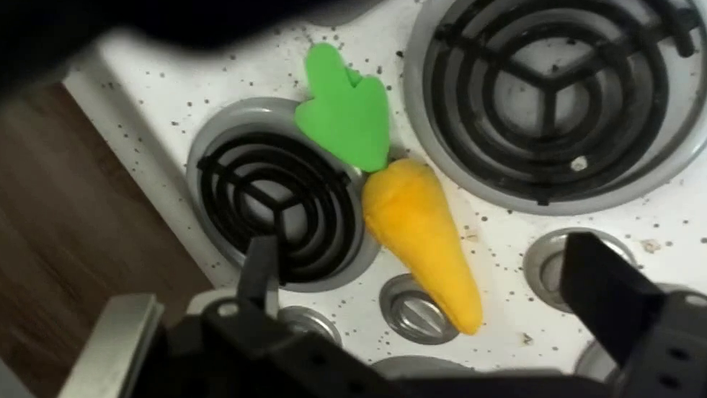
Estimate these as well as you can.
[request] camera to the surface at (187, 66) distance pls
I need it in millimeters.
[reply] 312 mm
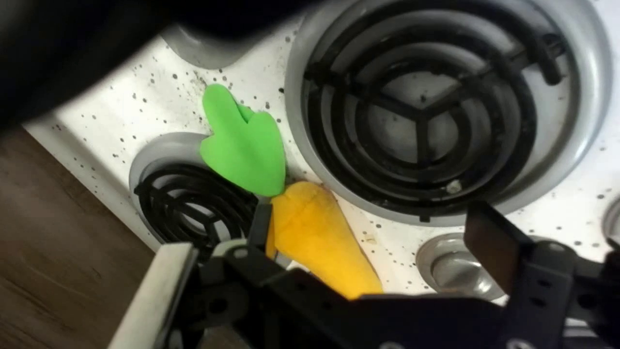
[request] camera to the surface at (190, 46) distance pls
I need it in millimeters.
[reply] 192 mm
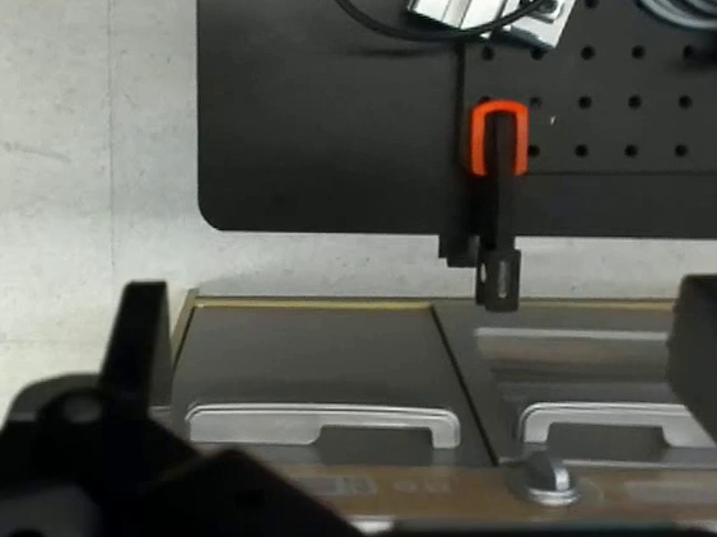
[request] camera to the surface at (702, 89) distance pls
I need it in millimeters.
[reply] 519 mm
